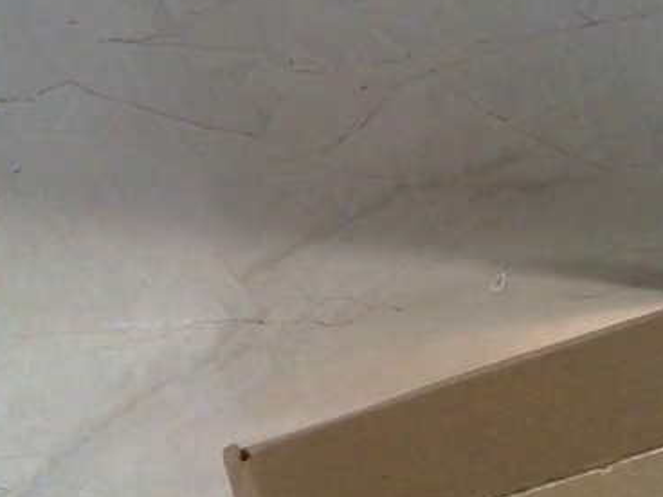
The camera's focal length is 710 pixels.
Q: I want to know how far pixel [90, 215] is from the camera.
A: About 9.1 inches from the camera.
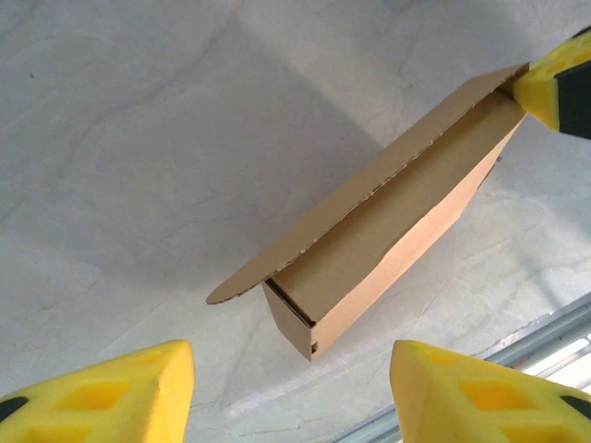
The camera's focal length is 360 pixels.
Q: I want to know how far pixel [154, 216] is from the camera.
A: About 12.5 inches from the camera.
